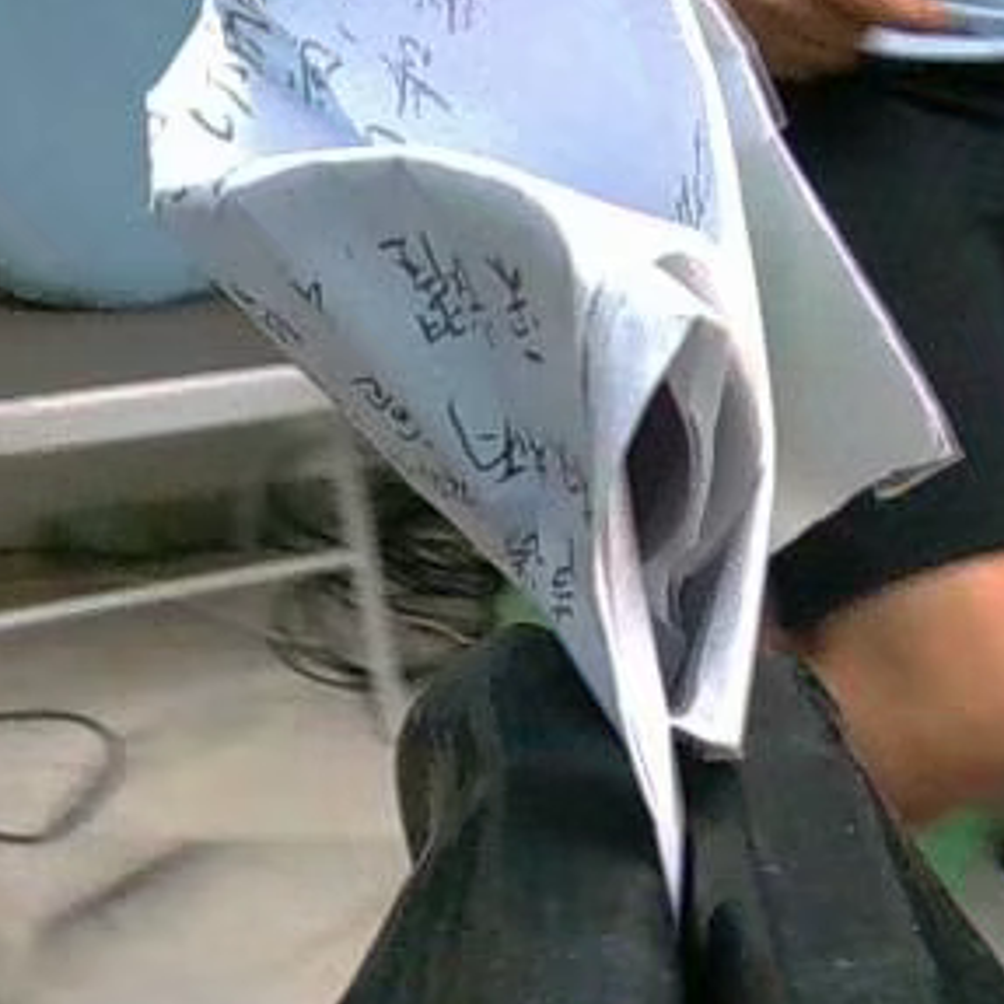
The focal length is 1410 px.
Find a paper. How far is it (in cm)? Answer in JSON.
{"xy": [599, 404], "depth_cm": 7.3}
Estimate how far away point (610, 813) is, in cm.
6.8
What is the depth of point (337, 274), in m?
0.097
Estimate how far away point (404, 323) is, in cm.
9.4
